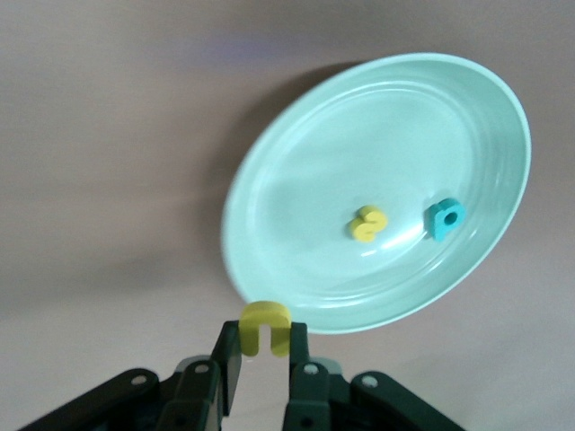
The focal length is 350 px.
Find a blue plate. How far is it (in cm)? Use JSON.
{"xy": [404, 134], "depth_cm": 20.7}
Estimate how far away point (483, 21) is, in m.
0.187
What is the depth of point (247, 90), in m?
0.178
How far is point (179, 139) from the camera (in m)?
0.184
